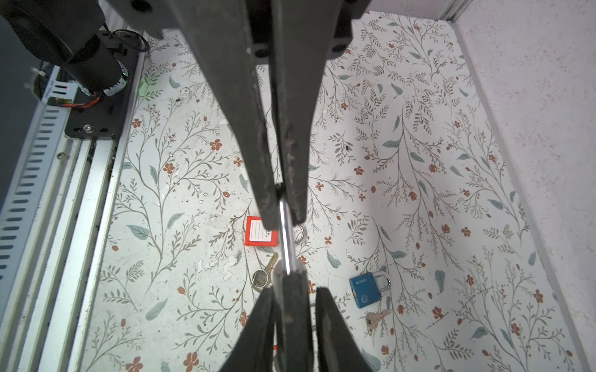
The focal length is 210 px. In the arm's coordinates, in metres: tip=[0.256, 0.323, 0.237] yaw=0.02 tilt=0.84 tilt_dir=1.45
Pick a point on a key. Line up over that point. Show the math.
Key: pixel (286, 245)
Spot straight below the gripper: (293, 298)
Gap right in the image ~ -0.007 m
Gap up in the image ~ 0.019 m
Image right, in the arm's axes = (cos(yaw), sin(yaw)) = (cos(0.02), sin(0.02)) = (1.000, 0.020)
Image up, in the arm's axes = (-sin(yaw), cos(yaw)) = (-0.020, 1.000)
Move = gap right * image right + gap up * image up = -0.007 * (1.000, 0.020) + 0.019 * (-0.020, 1.000) = (-0.007, 0.019) m
Target = tip + move = (0.256, 0.323) + (-0.007, 0.019) = (0.249, 0.342) m
Length of the move = sqrt((-0.007)**2 + 0.019**2) = 0.02025 m
Lined up to begin with (within 0.02 m)? 0.02025 >= 0.02, so no
